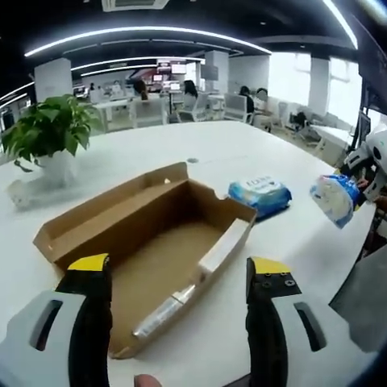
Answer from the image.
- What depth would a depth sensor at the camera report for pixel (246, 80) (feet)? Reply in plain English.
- Somewhere near 16.8 feet.
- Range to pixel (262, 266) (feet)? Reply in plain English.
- 0.3 feet.
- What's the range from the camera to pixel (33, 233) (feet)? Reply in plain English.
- 0.9 feet from the camera.
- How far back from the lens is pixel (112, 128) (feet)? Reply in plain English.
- Its depth is about 11.6 feet.
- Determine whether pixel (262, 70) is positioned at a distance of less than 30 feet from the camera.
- Yes
